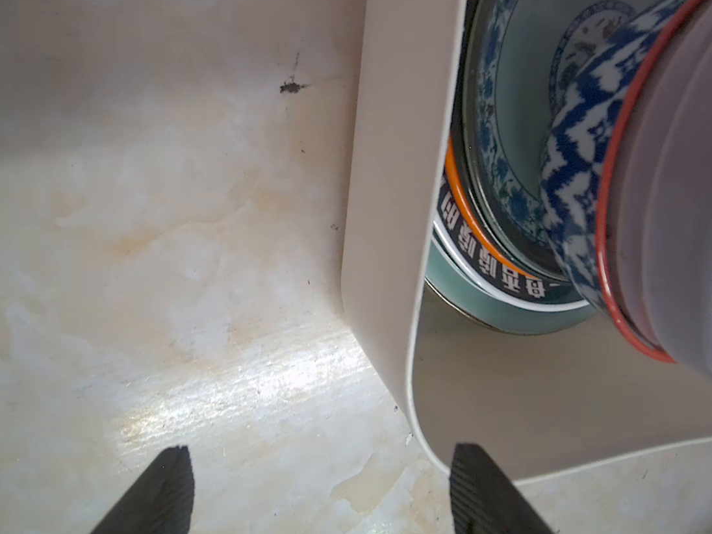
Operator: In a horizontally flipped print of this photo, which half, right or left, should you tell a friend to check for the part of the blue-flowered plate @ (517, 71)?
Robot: Left.
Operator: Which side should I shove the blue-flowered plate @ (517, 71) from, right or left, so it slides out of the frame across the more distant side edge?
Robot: Right.
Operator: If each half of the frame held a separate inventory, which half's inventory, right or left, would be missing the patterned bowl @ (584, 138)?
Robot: Left.
